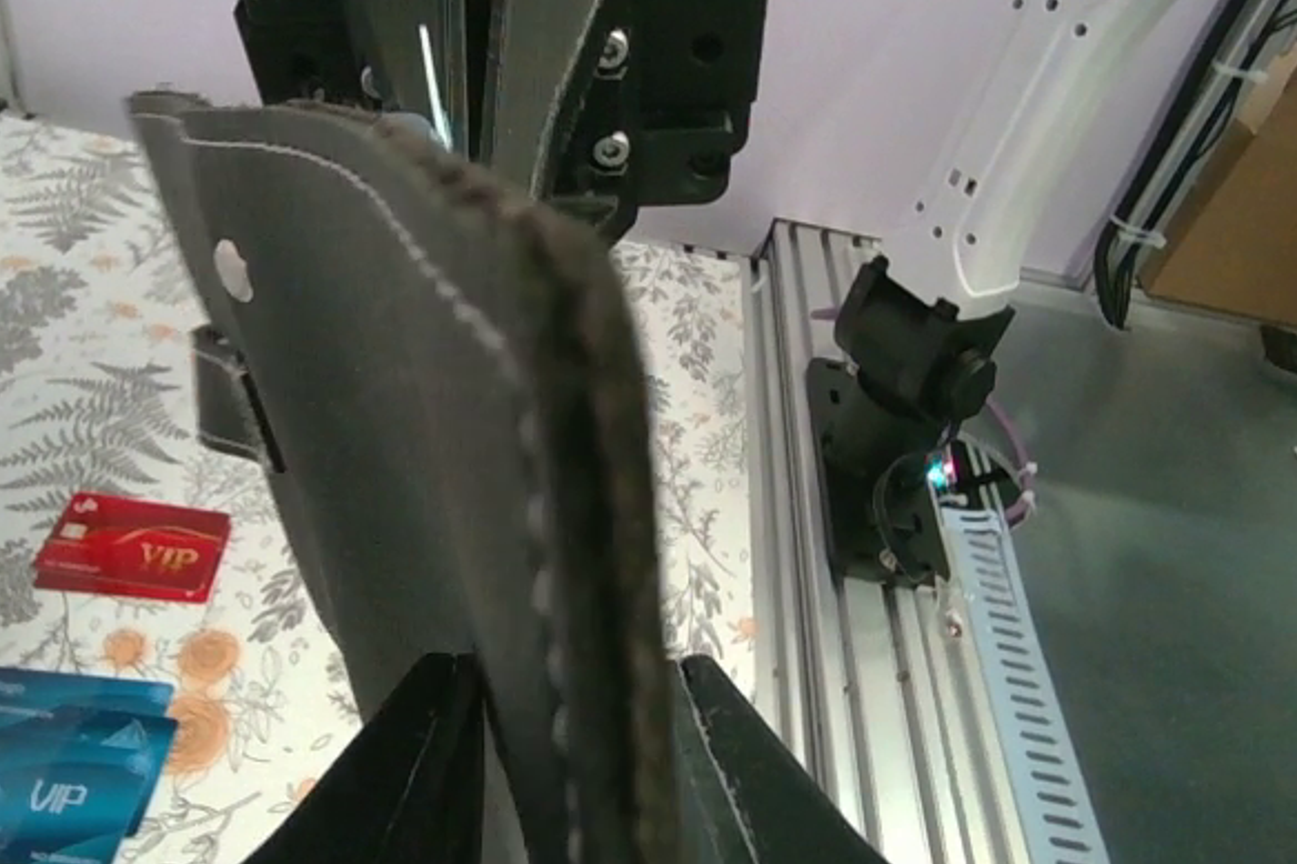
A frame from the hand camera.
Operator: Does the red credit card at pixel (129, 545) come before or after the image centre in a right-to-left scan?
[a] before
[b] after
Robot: b
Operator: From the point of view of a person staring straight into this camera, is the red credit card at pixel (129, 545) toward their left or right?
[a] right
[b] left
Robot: a
